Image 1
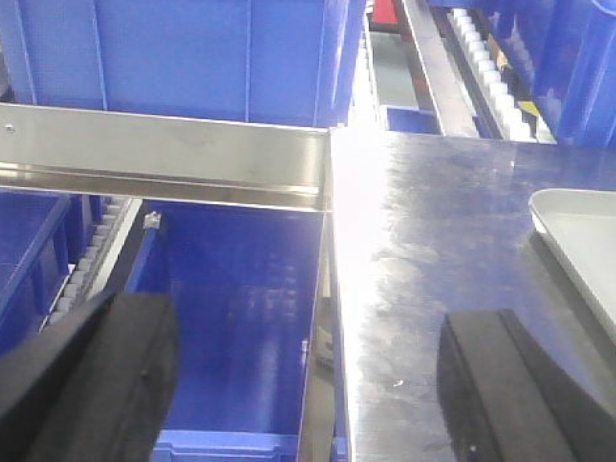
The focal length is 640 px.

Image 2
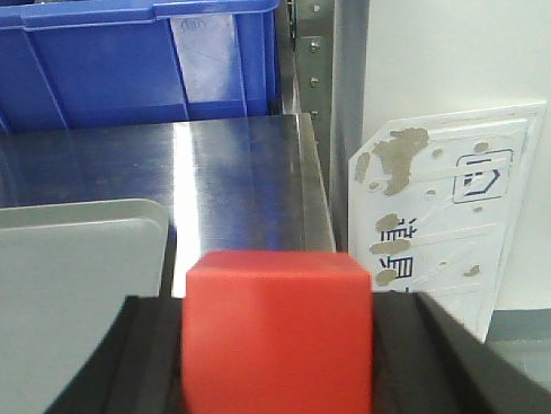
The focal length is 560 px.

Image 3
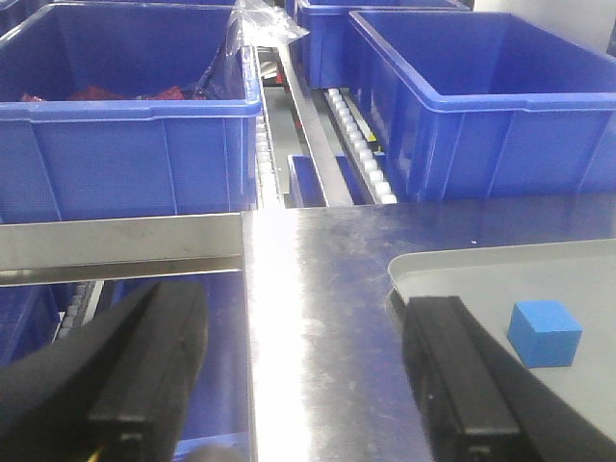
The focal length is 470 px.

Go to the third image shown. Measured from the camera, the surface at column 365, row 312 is 0.427 m away.
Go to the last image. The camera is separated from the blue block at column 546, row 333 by 0.344 m.
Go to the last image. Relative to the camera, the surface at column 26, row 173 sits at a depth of 0.539 m.
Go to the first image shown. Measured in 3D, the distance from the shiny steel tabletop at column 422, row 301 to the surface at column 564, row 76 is 0.388 m.
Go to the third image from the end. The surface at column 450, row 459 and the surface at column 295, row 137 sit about 0.398 m from each other.
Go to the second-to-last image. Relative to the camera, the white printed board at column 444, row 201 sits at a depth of 0.975 m.
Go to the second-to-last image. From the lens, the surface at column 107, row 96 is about 0.586 m away.
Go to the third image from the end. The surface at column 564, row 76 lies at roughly 0.650 m from the camera.
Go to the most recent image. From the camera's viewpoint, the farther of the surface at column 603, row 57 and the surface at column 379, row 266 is the surface at column 603, row 57.
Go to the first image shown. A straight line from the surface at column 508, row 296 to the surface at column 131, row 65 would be 0.393 m long.
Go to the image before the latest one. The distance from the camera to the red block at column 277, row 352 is 0.096 m.
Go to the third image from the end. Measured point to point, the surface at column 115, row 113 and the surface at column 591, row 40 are 0.449 m apart.
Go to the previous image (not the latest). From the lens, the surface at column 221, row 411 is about 0.099 m away.
